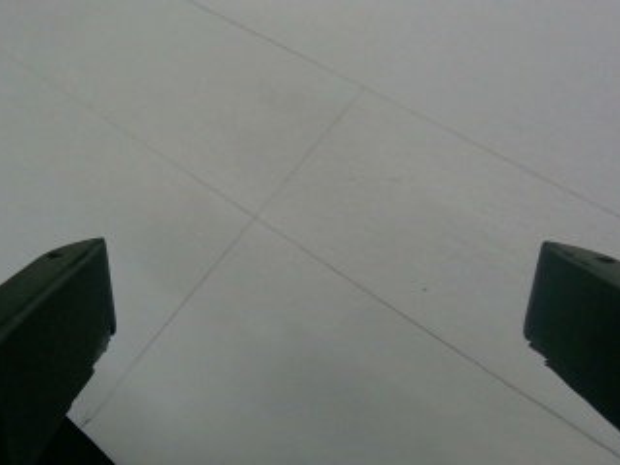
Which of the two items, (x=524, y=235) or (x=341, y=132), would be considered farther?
(x=341, y=132)

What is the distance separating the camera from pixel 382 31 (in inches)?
9.45

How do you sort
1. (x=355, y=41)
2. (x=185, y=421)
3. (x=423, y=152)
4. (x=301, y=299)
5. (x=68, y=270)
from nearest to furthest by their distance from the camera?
(x=68, y=270) < (x=185, y=421) < (x=301, y=299) < (x=423, y=152) < (x=355, y=41)

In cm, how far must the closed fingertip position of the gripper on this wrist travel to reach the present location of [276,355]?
7.2

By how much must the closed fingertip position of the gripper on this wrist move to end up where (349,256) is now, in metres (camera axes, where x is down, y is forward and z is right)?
(0.004, 0.073, 0.017)

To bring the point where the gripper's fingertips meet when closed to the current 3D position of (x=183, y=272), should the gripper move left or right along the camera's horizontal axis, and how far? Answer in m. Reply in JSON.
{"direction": "left", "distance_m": 0.056}

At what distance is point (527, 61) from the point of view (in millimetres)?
233

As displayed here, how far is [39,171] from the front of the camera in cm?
19.9

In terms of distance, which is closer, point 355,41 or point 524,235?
point 524,235

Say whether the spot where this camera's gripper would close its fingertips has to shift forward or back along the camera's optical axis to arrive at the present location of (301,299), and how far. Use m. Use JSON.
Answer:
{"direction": "forward", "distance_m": 0.065}

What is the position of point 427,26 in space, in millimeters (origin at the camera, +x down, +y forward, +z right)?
(-117, 242, 66)

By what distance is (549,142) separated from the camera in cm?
21.2

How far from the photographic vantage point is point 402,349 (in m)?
0.171

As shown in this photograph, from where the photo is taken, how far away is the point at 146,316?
17.3 cm

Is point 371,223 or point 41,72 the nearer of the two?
point 371,223

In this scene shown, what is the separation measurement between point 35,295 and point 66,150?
0.559 ft

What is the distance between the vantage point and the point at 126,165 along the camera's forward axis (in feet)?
0.662

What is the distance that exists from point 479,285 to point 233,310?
10.4 cm

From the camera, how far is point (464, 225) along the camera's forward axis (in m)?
0.193

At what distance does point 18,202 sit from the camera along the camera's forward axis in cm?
19.2

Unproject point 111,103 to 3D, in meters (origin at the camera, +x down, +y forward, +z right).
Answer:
(-0.069, 0.217, -0.106)

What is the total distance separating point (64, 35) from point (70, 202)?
114 mm

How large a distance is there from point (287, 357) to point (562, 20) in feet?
0.782

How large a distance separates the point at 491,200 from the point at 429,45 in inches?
3.85

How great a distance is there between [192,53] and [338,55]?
0.081m

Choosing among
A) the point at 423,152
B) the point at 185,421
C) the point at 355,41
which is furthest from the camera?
the point at 355,41

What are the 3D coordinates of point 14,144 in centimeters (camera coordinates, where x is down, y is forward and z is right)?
(-4.6, 20.5, -15.2)
